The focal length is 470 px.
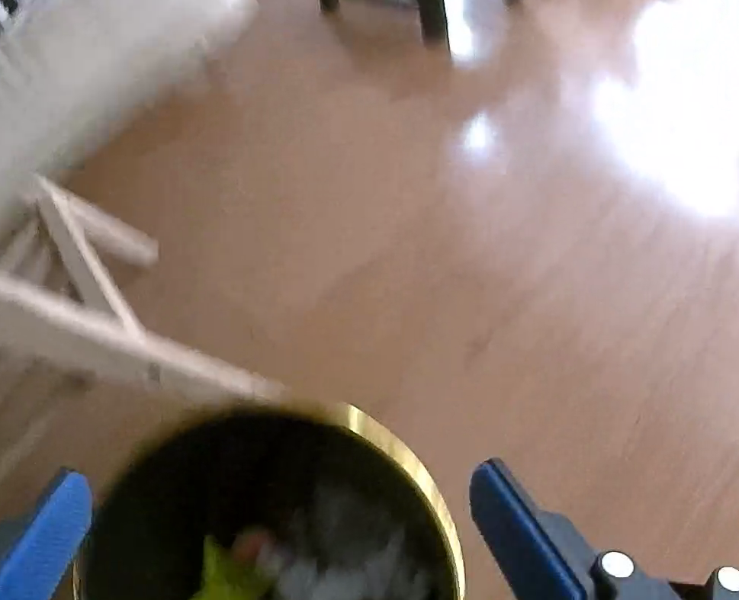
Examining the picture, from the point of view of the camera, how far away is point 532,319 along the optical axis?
595 mm

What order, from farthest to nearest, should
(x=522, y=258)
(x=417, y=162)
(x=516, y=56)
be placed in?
(x=516, y=56) → (x=417, y=162) → (x=522, y=258)

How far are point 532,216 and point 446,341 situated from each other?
25.3 cm

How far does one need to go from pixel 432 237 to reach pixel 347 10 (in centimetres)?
90.2

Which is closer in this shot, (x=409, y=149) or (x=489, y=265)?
(x=489, y=265)

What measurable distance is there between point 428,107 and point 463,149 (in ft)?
0.476

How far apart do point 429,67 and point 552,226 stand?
0.495m

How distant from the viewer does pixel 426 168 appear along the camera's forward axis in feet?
2.504

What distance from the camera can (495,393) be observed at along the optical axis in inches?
21.64

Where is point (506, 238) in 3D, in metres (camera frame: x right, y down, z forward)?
(0.202, -0.092, 0.668)

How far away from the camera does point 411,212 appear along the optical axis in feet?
2.348

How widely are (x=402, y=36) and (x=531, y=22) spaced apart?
1.152 ft

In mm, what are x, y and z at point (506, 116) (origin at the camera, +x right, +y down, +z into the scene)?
(269, -345, 813)

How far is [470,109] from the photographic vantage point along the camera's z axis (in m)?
0.836

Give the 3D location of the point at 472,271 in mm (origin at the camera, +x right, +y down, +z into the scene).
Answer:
(145, -41, 647)

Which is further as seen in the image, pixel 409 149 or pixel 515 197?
pixel 409 149

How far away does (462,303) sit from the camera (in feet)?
2.036

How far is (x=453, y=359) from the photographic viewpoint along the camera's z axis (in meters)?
0.580

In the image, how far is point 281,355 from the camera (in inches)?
24.36

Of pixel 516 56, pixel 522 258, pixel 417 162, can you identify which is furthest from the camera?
pixel 516 56

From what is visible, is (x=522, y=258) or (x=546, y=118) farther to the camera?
(x=546, y=118)

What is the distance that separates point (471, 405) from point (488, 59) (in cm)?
78.0

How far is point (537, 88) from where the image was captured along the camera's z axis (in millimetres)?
853
